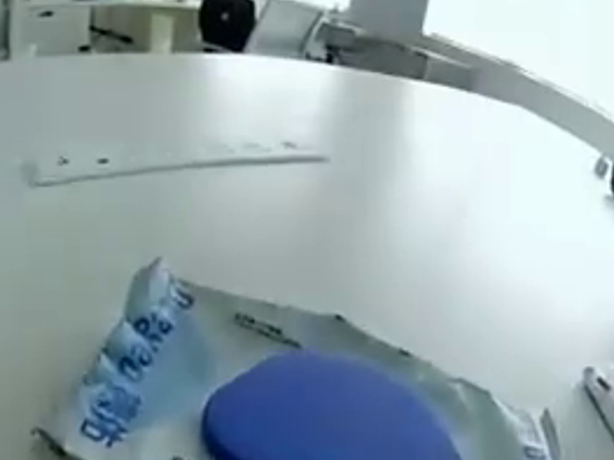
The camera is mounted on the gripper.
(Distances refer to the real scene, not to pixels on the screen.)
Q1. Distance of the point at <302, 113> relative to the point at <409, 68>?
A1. 2.04 meters

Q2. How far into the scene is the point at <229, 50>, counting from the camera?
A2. 2.38 meters

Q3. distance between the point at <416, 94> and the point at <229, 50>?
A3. 1.52 meters

